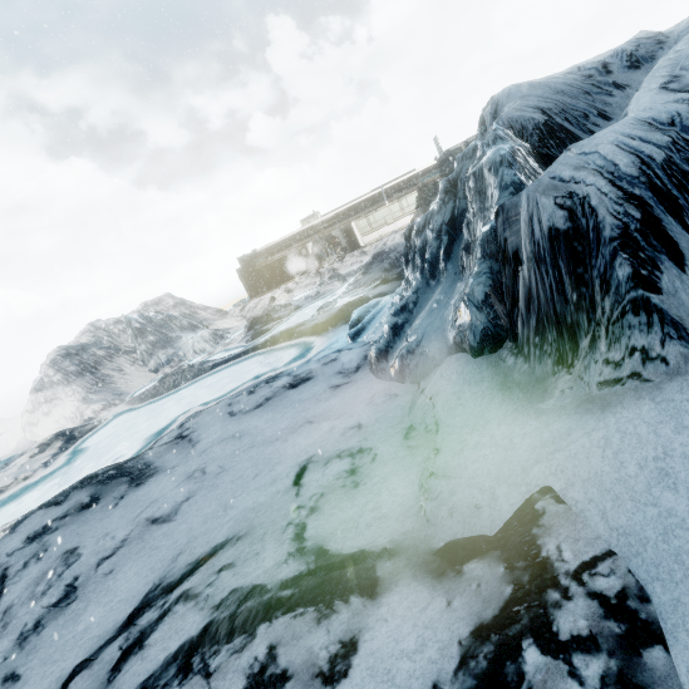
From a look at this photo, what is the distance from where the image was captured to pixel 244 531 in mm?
6747

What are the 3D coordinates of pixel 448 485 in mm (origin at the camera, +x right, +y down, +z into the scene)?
(1395, 1887, 5345)

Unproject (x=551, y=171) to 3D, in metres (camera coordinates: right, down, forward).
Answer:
(2.69, -2.25, 5.24)

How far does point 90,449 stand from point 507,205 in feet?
69.8

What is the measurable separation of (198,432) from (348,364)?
5.54 meters

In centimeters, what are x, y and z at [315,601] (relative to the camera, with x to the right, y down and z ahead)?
(-32, 283, 437)

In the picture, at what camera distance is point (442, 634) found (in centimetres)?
353

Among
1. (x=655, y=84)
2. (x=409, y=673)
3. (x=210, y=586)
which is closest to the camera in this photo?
(x=409, y=673)

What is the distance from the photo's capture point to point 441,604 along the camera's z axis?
3.80 m

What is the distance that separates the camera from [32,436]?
27010 mm

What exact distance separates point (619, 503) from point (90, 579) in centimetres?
897

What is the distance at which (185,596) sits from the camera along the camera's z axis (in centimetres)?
566

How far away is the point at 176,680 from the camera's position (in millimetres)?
4187

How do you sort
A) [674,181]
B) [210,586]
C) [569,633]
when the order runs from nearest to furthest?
[569,633] → [674,181] → [210,586]

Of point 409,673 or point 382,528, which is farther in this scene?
point 382,528

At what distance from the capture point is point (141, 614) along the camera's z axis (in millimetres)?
5963

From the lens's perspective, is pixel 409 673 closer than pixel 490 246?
Yes

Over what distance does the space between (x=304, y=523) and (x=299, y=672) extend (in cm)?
238

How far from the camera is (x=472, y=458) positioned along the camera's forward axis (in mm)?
5527

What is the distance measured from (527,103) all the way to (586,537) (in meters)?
9.26

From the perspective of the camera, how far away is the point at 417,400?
8.21 m

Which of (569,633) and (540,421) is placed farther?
(540,421)

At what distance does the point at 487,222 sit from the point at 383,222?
3511cm
